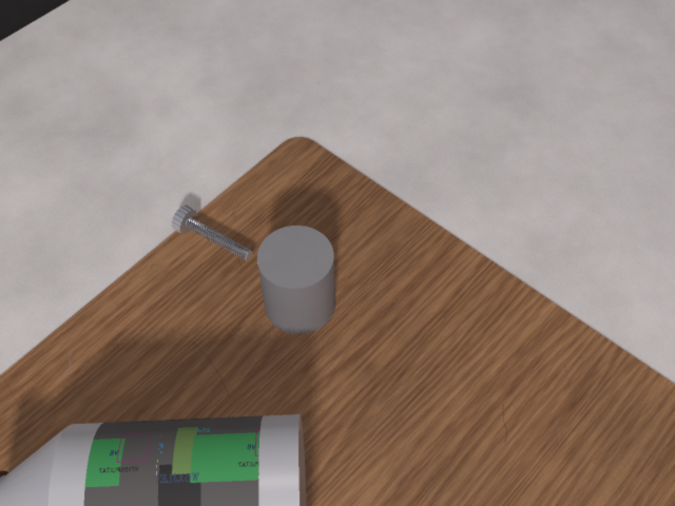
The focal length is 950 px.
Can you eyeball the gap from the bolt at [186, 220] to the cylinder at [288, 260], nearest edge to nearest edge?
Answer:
1.7 centimeters.
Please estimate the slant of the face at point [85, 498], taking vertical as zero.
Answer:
75°.
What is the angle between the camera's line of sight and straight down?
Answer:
35°.
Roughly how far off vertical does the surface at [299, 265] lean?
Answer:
90°.
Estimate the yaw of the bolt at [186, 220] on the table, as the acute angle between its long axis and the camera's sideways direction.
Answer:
34°.
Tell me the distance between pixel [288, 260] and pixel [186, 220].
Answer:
8.0 centimeters.
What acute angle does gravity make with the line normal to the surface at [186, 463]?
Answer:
5°.
